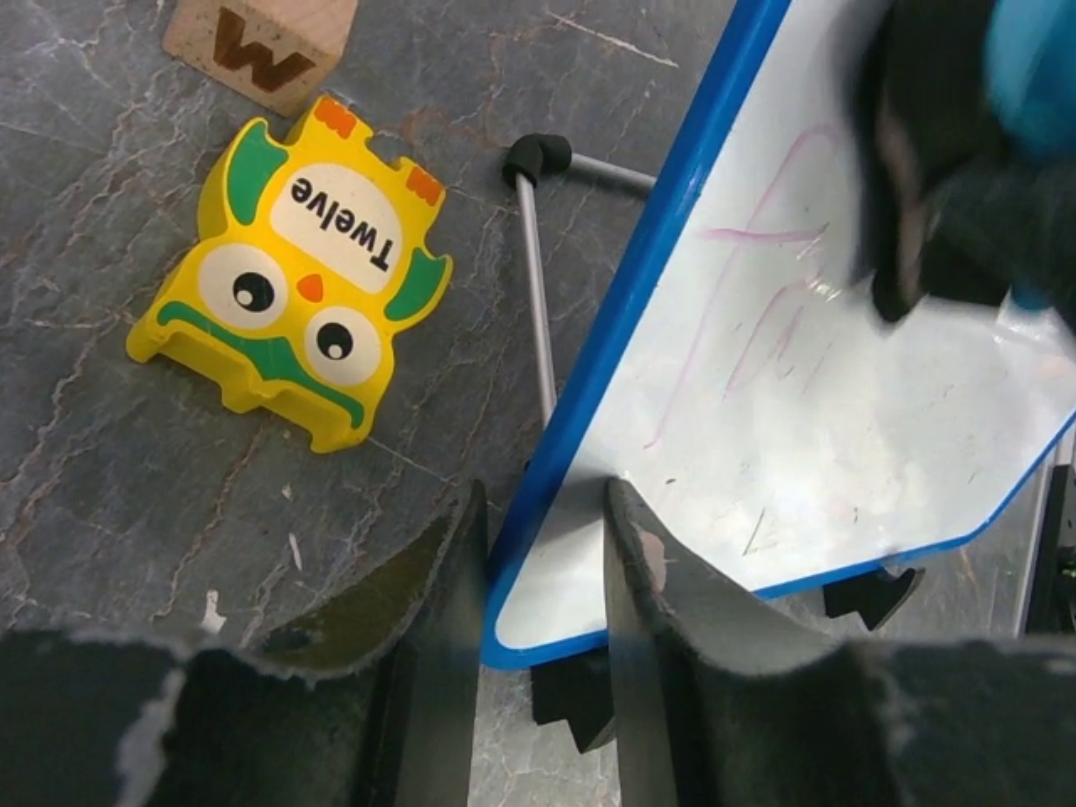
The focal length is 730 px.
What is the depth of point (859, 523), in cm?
22.1
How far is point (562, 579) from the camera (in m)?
0.154
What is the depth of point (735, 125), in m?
0.108
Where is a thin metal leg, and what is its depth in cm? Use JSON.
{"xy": [523, 184], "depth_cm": 21.8}
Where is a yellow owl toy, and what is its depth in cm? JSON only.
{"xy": [311, 276], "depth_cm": 15.2}
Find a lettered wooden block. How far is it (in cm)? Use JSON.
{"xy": [261, 42], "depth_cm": 14.9}
